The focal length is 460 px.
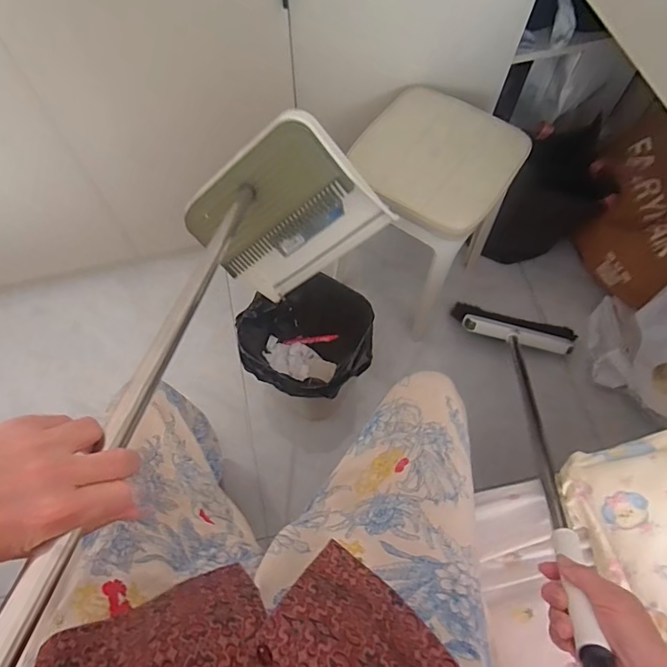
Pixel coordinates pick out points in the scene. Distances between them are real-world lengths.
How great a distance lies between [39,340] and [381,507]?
1121mm

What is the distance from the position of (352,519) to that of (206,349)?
2.589 ft

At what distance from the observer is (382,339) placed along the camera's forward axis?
3.913ft

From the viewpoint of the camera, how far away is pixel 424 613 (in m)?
0.428

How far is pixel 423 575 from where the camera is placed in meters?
0.448

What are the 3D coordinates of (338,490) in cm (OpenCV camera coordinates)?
(0.5, 19.1, 56.1)

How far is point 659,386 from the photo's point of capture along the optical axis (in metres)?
1.042

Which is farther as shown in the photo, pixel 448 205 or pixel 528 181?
pixel 528 181

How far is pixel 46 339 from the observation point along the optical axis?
3.984 ft

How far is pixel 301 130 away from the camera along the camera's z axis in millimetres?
636

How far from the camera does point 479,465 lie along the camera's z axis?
1086mm

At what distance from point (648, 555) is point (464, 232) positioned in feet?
1.784

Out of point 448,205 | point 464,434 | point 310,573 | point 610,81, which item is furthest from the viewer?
point 610,81

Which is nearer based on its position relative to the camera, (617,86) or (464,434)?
(464,434)

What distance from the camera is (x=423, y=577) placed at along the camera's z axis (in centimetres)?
44.6

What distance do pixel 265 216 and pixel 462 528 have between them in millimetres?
499

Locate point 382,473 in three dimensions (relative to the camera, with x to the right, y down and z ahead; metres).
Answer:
(0.055, 0.159, 0.528)

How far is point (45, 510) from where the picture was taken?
25.5cm

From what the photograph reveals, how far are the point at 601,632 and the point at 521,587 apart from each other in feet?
0.495

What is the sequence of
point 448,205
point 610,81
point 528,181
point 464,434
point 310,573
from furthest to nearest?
point 610,81 → point 528,181 → point 448,205 → point 464,434 → point 310,573

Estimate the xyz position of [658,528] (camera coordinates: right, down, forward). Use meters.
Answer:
(0.346, 0.209, 0.514)

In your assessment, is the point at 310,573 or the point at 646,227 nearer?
the point at 310,573

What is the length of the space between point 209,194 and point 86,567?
0.526m
